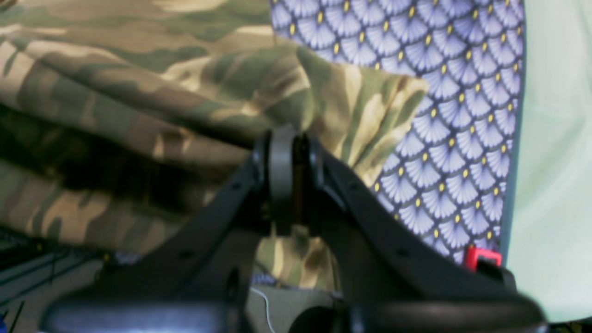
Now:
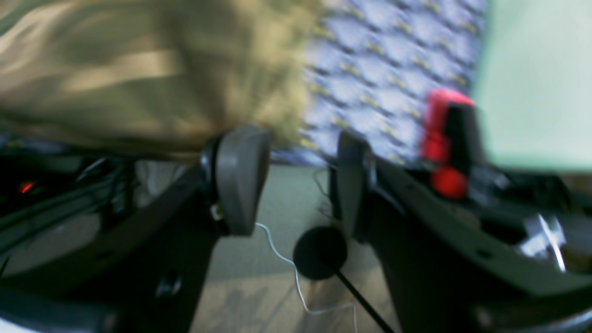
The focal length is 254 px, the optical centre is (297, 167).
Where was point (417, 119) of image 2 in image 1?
hidden
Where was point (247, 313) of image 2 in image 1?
out of view
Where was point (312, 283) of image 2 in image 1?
out of view
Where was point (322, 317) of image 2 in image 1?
out of view
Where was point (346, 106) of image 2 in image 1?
hidden
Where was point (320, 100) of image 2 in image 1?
hidden
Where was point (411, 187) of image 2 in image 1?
on the gripper
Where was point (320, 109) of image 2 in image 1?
hidden
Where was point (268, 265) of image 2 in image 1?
out of view
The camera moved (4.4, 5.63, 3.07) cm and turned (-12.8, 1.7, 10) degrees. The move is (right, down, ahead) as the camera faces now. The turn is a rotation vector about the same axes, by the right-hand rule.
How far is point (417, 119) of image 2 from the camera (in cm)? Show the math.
Match in image 1: hidden, so can't triangulate
Depth by eye: about 20.6 cm
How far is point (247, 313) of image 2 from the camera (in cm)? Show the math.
Match in image 1: out of view, so can't triangulate
Depth by eye: about 93.6 cm
